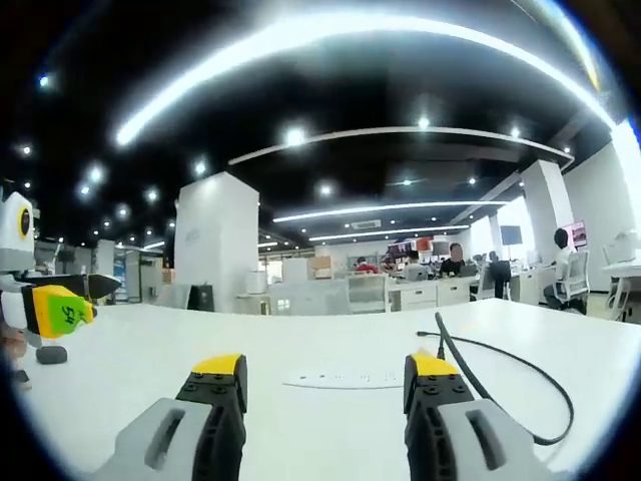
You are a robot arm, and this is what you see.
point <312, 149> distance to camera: 3045 millimetres
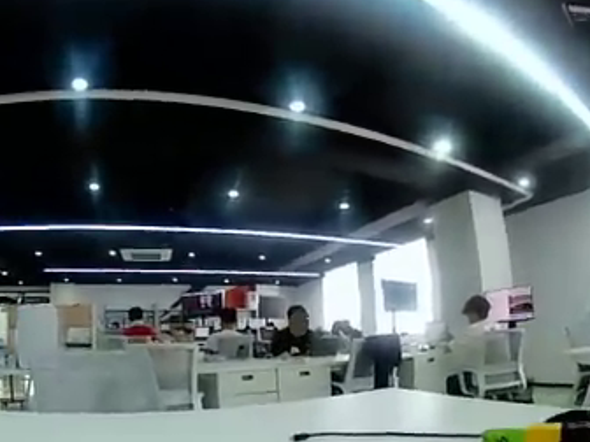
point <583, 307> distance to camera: 3915 millimetres
